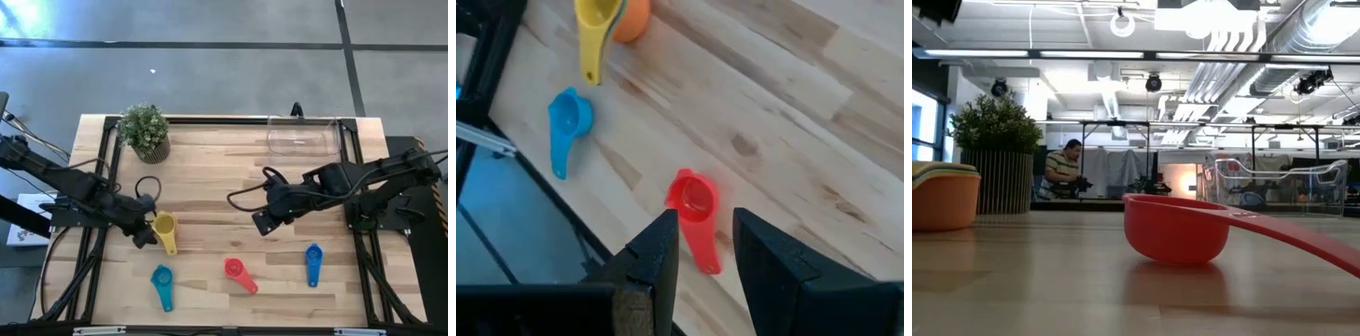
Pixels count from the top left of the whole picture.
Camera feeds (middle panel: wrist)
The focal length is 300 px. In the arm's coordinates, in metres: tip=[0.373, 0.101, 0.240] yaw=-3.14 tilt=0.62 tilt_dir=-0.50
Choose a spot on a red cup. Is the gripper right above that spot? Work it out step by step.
Red cup: at (691, 202)
Spot straight below the gripper: (813, 171)
Offset right in the image ≈ -0.135 m
Offset up in the image ≈ -0.043 m
Image right, in the arm's axes = (cos(yaw), sin(yaw)) = (cos(-3.14), sin(-3.14)) = (-1.000, -0.002)
Image up, in the arm's axes = (-sin(yaw), cos(yaw)) = (0.002, -1.000)
Move = offset right * image right + offset up * image up = -0.135 * (-1.000, -0.002) + (-0.043) * (0.002, -1.000) = (0.135, 0.043) m
New position = tip + move = (0.373, 0.101) + (0.135, 0.043) = (0.508, 0.144) m
Distance to move = sqrt(0.135^2 + 0.043^2) = 0.142 m
Lined up (within 0.02 m)? 0.142 >= 0.02, so no
